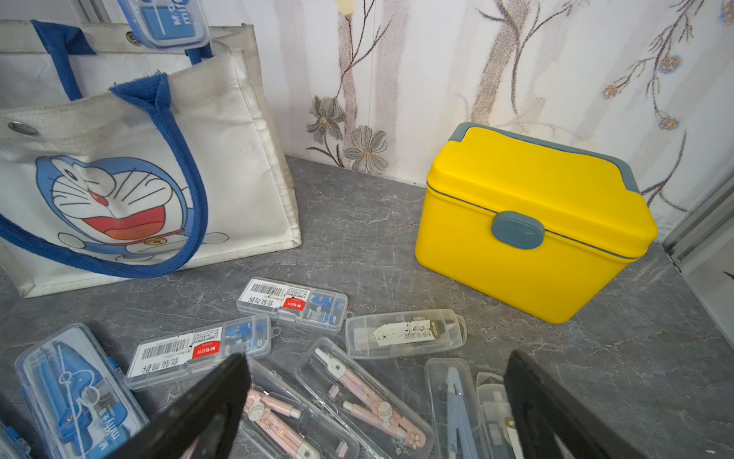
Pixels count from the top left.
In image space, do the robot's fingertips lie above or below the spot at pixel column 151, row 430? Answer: Above.
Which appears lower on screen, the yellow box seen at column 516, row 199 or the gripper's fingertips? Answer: The gripper's fingertips.
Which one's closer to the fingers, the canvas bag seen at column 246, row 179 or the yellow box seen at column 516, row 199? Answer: The yellow box.
